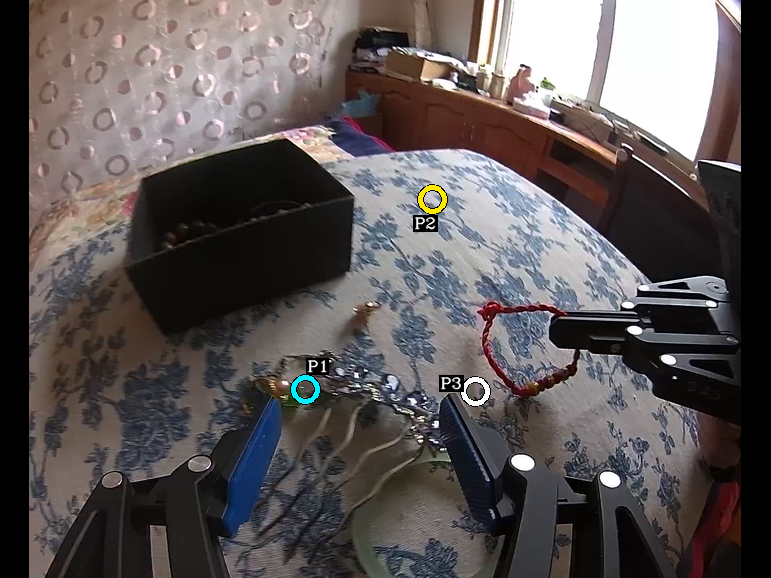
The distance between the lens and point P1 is 5.7 in.
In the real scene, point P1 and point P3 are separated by 3.4 in, point to point.
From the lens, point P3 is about 6.2 in away.
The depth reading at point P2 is 11.8 in.
